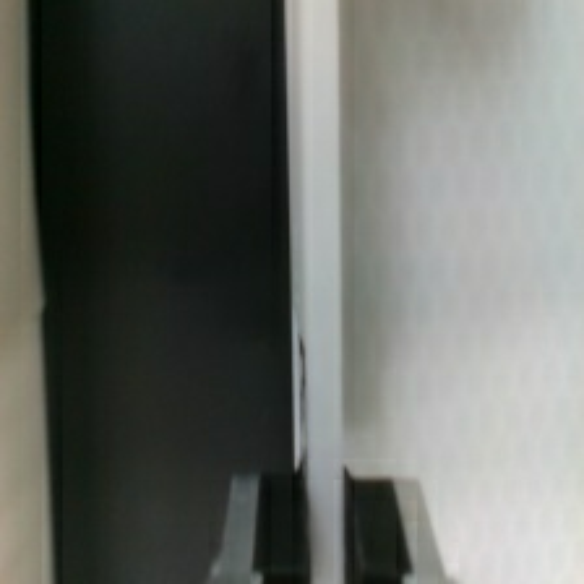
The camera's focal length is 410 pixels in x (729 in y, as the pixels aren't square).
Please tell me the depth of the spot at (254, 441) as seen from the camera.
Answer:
It's 5.3 in away.
